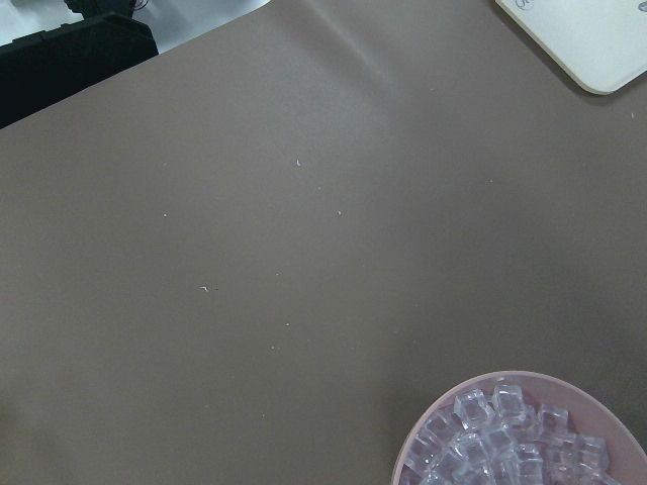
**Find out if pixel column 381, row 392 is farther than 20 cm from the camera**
Yes

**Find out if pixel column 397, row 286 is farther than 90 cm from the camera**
No

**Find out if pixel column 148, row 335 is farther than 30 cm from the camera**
Yes

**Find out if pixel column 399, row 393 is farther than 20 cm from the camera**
Yes

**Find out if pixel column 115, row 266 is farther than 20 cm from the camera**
Yes

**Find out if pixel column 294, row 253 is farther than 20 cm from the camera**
Yes

